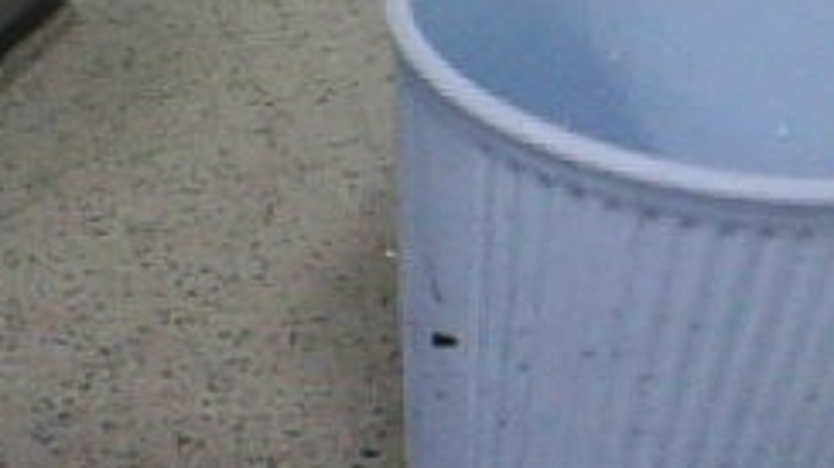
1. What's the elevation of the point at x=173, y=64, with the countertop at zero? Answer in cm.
0.0
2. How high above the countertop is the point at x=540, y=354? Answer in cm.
7.7
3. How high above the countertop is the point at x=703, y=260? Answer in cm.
9.9
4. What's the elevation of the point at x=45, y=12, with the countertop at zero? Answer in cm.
0.0
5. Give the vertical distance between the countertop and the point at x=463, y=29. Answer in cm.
9.6
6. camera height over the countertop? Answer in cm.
19.7
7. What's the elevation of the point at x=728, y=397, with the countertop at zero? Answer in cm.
8.1
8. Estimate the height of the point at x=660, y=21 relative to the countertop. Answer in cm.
9.3
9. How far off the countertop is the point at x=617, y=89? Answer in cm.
8.3
